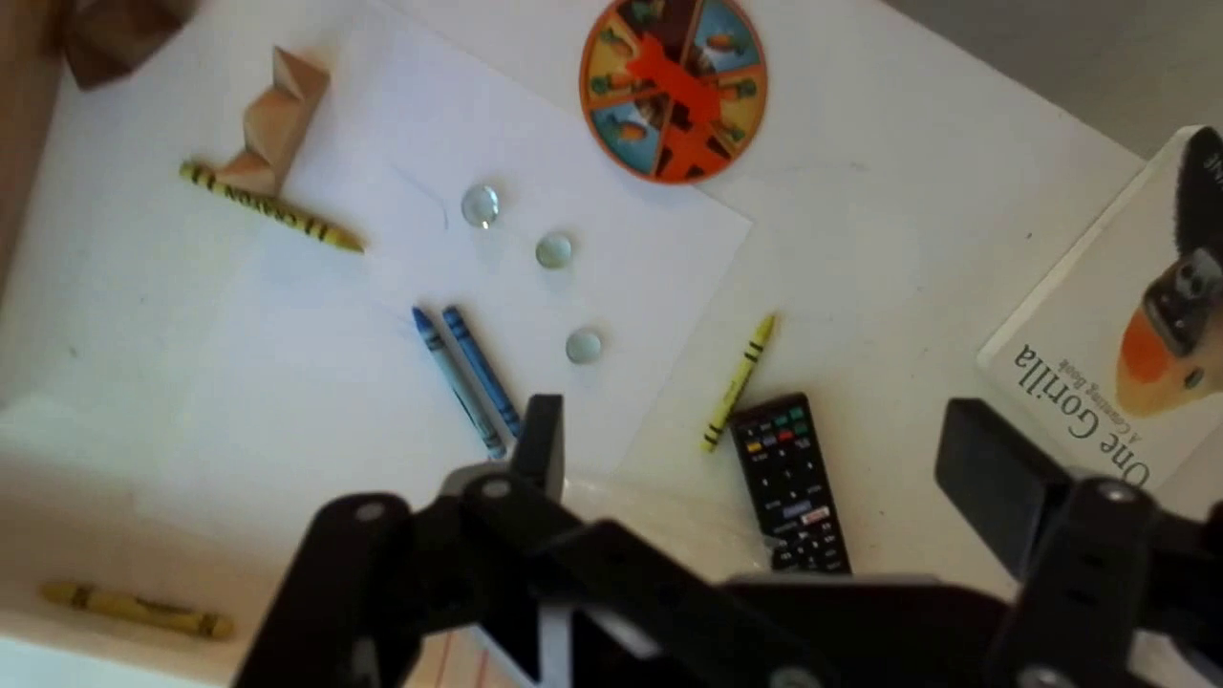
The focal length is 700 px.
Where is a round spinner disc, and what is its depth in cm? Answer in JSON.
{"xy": [675, 90], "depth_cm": 35.0}
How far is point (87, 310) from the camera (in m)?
0.334
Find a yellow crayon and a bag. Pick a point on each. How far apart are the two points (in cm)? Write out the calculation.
Yellow crayon: pixel (741, 382), depth ≈ 39.3 cm
Bag: pixel (668, 526), depth ≈ 41.2 cm
Offset across the image ≈ 9.4 cm
Depth offset = 41.2 - 39.3 = 1.9 cm
Distance = √(offset across the image² + depth offset²) = √(9.4² + 1.9²) = 9.6 cm
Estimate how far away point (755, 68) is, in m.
0.356
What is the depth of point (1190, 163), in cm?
40.1
